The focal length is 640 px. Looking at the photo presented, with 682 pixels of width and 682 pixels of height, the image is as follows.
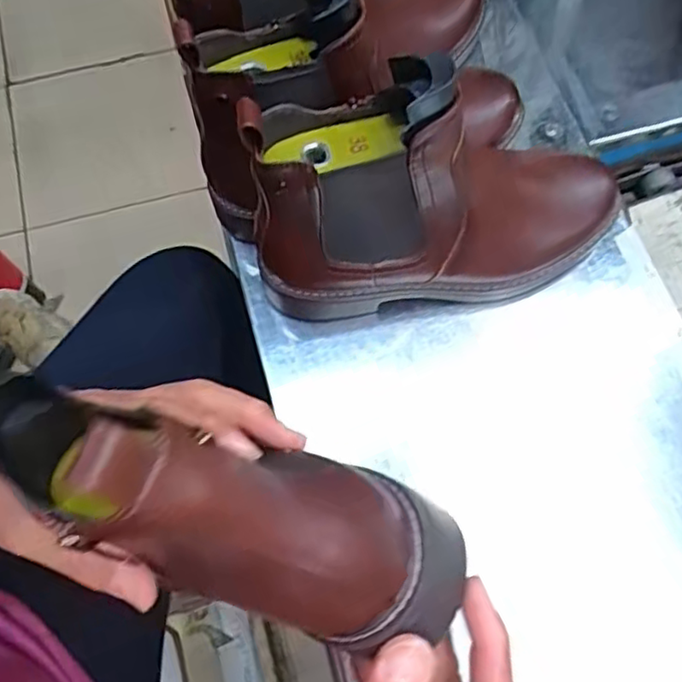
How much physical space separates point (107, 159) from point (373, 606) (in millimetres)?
1606

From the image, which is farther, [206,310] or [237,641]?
[237,641]

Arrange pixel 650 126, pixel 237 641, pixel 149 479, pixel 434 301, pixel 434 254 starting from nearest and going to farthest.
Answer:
pixel 149 479, pixel 434 254, pixel 434 301, pixel 650 126, pixel 237 641

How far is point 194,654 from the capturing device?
97.0 centimetres

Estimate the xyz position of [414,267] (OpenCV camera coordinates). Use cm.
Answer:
(4.9, -4.9, 42.9)

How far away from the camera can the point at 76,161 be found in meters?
1.612

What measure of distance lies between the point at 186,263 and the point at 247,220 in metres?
0.125

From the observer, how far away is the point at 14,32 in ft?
4.794

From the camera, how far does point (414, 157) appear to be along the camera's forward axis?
35.4 cm

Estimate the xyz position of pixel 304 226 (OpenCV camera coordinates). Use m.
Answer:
(-0.022, -0.069, 0.390)

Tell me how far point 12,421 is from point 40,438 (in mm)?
13

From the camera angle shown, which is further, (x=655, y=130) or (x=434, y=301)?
(x=655, y=130)

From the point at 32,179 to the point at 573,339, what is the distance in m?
1.546

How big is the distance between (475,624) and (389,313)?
0.836 feet

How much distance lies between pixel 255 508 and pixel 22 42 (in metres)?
1.605

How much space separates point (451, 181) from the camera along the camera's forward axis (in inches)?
15.00

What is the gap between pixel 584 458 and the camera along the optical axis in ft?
1.433

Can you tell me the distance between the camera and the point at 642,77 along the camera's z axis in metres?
0.556

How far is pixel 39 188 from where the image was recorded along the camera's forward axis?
5.322 ft

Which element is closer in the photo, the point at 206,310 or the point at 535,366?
the point at 535,366

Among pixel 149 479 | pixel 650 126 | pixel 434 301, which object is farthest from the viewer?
pixel 650 126

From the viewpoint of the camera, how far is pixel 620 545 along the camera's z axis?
1.377ft

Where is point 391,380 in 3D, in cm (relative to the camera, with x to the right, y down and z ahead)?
(3.7, 2.9, 46.3)
